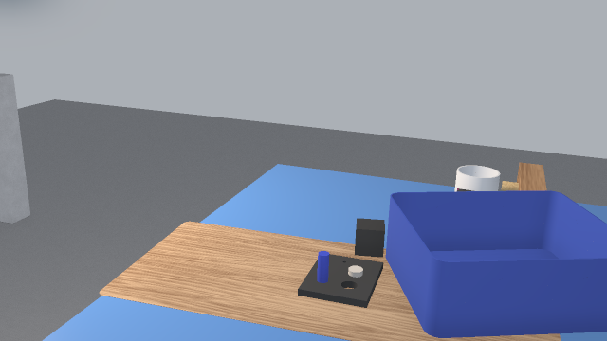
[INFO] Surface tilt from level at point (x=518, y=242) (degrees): 90
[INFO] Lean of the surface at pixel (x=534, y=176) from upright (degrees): 90
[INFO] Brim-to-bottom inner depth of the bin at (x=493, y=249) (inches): 4.3
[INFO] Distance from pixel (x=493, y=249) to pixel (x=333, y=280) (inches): 12.7
